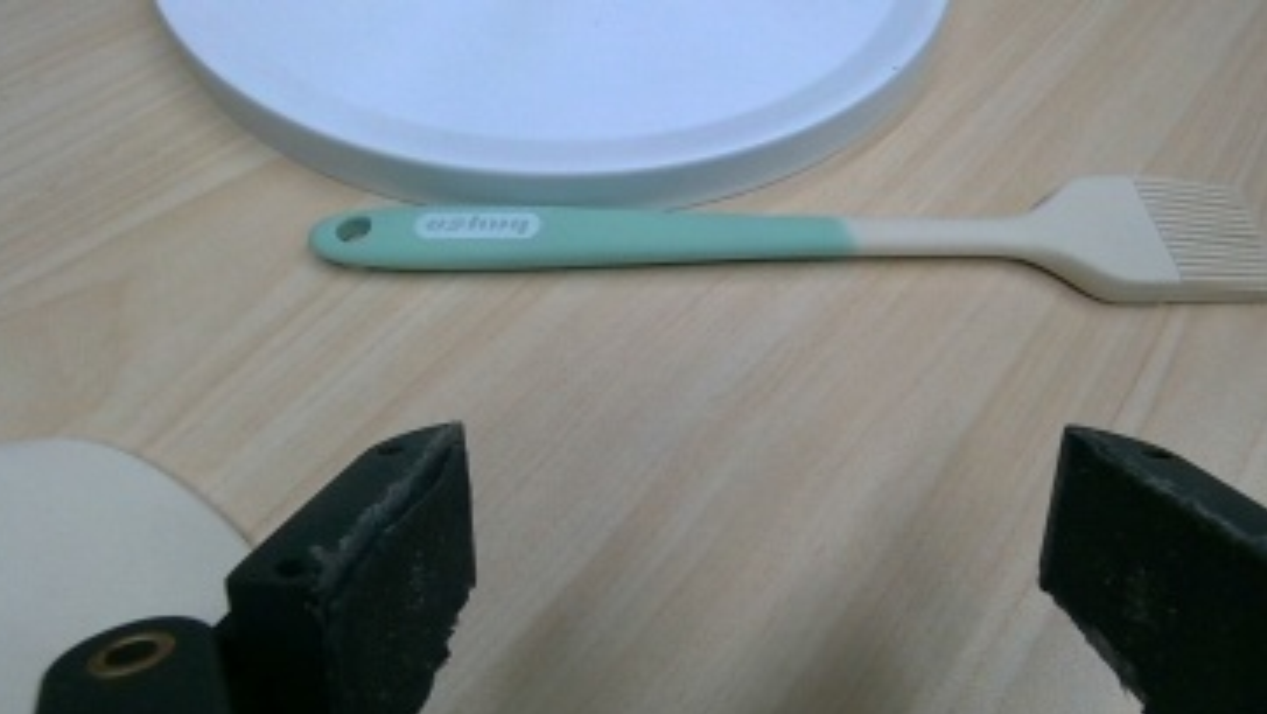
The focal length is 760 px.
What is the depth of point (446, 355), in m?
0.145
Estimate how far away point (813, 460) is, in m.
0.140
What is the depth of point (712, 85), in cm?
17.3
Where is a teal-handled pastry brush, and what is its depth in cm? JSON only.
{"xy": [792, 239], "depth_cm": 15.7}
